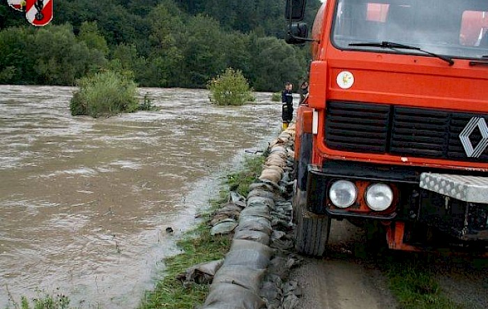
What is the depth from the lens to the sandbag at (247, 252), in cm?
426.6
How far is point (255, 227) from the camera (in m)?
5.020
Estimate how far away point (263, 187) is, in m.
6.676
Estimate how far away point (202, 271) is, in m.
4.246
